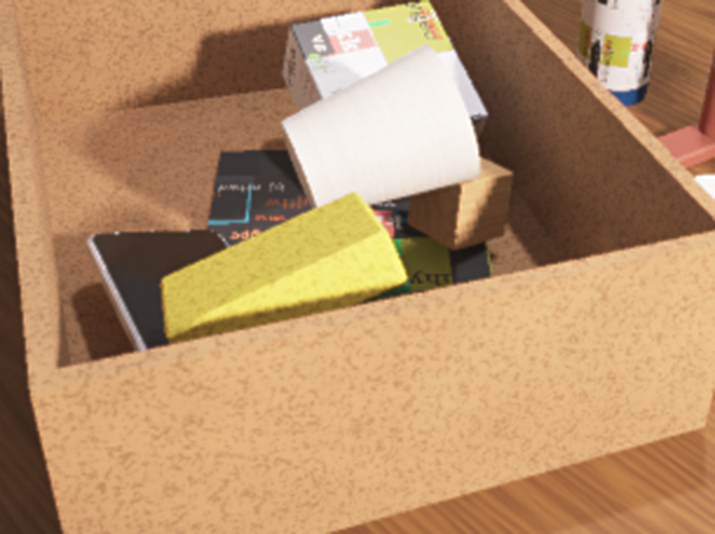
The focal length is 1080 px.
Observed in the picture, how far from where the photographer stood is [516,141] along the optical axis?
677 millimetres

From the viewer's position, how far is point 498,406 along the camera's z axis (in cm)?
47.7

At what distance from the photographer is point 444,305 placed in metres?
0.429

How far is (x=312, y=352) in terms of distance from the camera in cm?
42.3

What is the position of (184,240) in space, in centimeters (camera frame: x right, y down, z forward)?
(-9.6, -1.6, 61.6)

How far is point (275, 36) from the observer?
0.772 meters

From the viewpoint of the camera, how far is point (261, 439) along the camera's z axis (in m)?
0.443

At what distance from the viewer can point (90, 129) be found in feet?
2.470

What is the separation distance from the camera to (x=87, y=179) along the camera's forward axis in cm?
70.6

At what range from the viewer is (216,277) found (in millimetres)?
493
